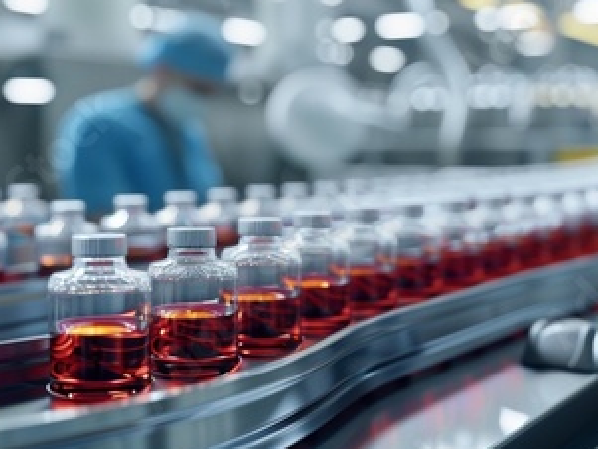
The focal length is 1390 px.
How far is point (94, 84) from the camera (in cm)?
496.6
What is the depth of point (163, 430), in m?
1.82
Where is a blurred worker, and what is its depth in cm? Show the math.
Pixel: (148, 124)
Opposite edges: (82, 197), (223, 40)
Size in pixels = sqrt((223 - 82)^2 + (197 - 40)^2) = 211 px
Real size ≈ 61.9 cm
Depth = focal length * real size / size in pixels = 1390 * 61.9 / 211 = 407.8 cm
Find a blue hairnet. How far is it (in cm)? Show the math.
Pixel: (189, 50)
Opposite edges: (144, 46), (231, 54)
Size in pixels = sqrt((231 - 144)^2 + (54 - 46)^2) = 87 px
Real size ≈ 25.0 cm
Depth = focal length * real size / size in pixels = 1390 * 25.0 / 87 = 399.4 cm
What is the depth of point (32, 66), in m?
4.83
